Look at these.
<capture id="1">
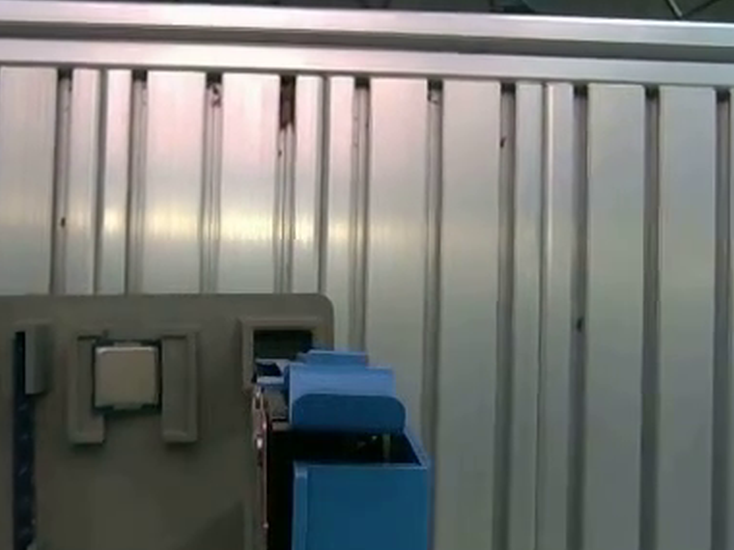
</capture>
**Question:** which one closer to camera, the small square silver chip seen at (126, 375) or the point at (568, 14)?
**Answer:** small square silver chip seen at (126, 375)

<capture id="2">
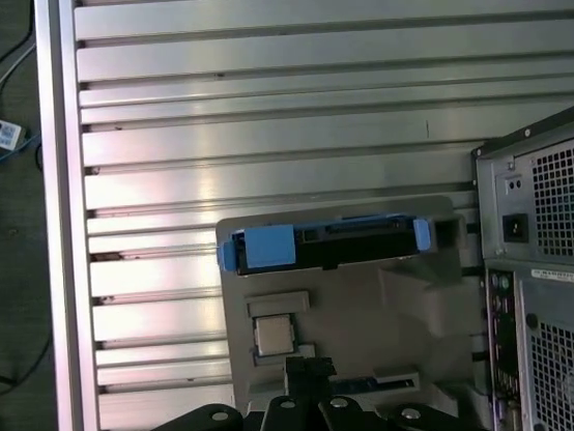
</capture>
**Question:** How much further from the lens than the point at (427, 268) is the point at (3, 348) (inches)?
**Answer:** 30.8

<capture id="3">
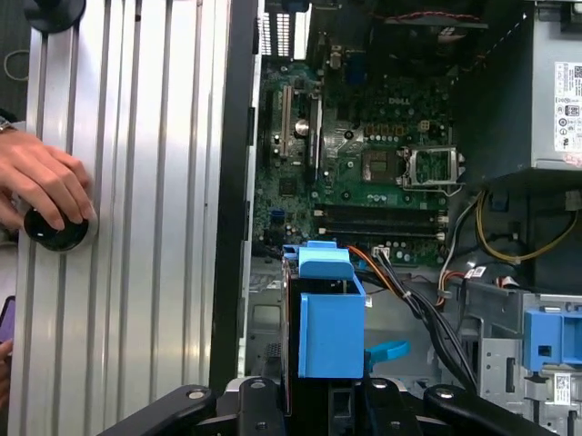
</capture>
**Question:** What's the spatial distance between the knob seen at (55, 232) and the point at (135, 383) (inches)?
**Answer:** 8.2

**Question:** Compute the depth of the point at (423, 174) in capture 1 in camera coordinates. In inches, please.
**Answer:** 16.7

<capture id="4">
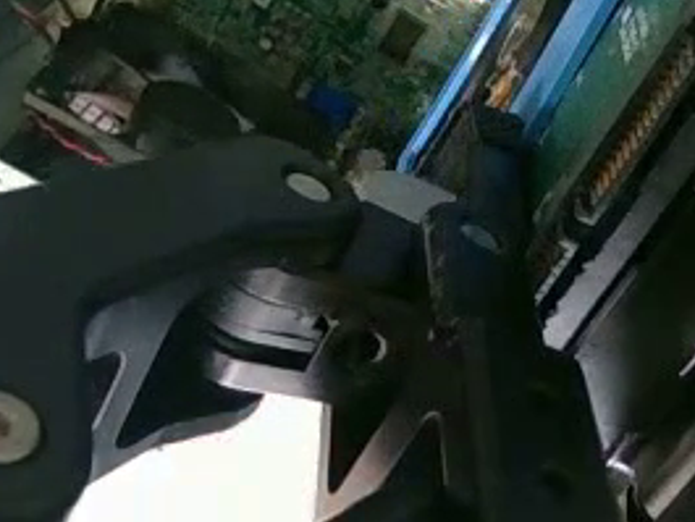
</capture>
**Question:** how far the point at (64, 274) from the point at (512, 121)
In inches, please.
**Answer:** 3.2

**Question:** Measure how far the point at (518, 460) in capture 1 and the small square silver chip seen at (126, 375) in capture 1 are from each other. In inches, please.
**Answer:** 8.4

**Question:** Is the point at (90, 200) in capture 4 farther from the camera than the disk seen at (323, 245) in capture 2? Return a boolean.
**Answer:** false

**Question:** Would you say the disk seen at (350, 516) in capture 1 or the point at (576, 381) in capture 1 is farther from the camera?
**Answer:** point at (576, 381) in capture 1

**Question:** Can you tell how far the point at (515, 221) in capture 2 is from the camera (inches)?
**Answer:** 13.6

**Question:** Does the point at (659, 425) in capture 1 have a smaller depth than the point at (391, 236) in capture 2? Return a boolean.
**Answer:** false

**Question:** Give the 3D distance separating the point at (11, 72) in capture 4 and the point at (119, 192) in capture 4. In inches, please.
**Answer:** 12.1

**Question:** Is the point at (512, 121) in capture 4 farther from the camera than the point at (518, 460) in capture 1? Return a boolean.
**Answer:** false

